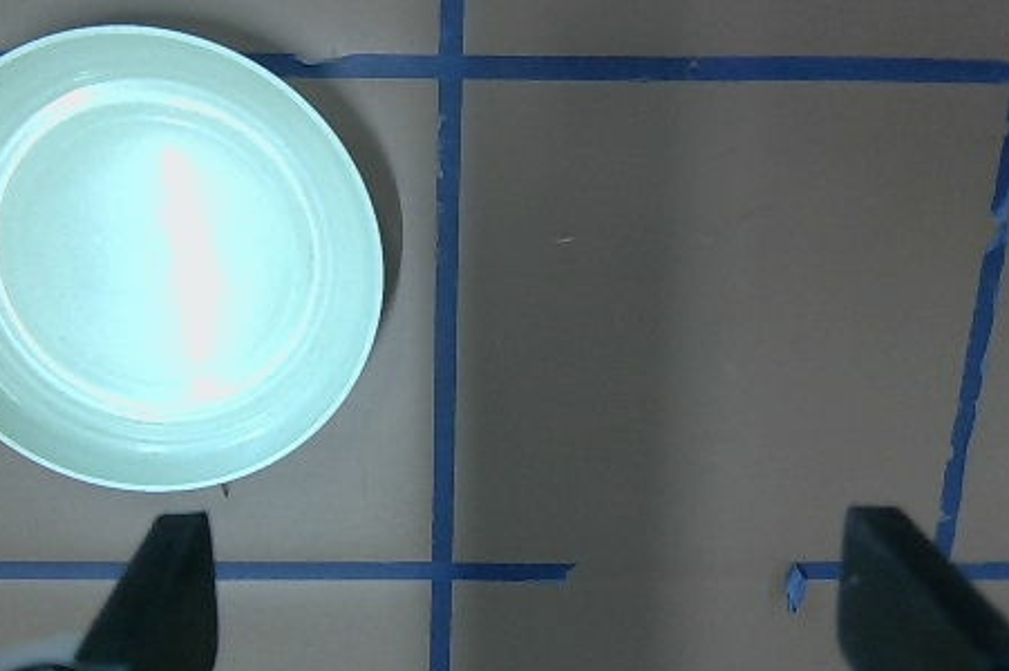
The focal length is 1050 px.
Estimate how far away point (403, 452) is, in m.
0.48
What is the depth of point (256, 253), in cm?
44.8
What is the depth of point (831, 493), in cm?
49.1
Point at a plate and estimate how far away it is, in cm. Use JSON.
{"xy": [139, 253], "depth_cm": 44.7}
